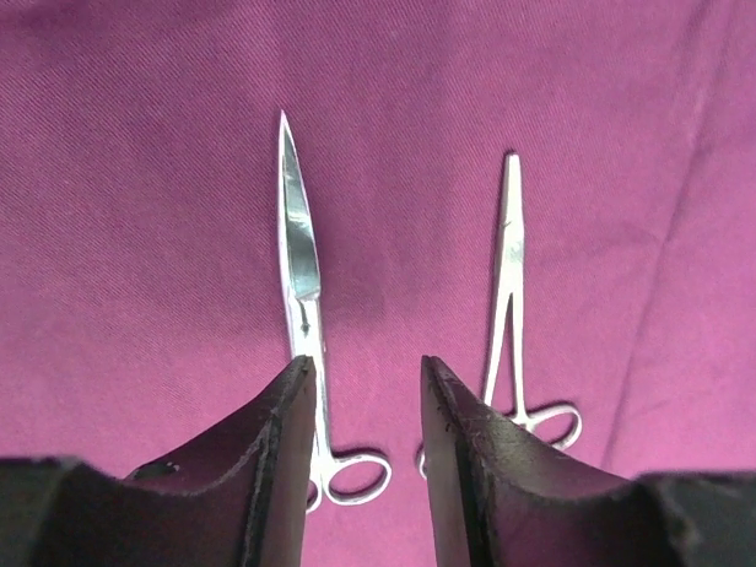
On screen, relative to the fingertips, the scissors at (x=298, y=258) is higher.
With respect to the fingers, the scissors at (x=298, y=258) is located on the left.
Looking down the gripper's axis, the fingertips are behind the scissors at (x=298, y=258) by 1.9 centimeters.
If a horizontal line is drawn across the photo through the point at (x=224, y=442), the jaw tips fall above it.
